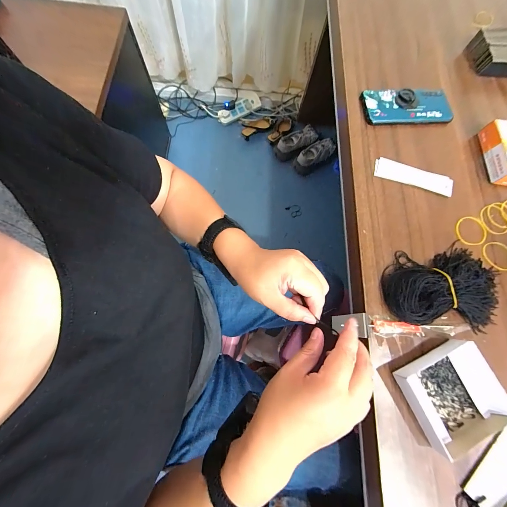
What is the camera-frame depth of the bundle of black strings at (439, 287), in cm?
33.8
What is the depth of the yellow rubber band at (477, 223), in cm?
38.3
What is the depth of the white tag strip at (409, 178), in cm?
40.1
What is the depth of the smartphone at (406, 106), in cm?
43.8
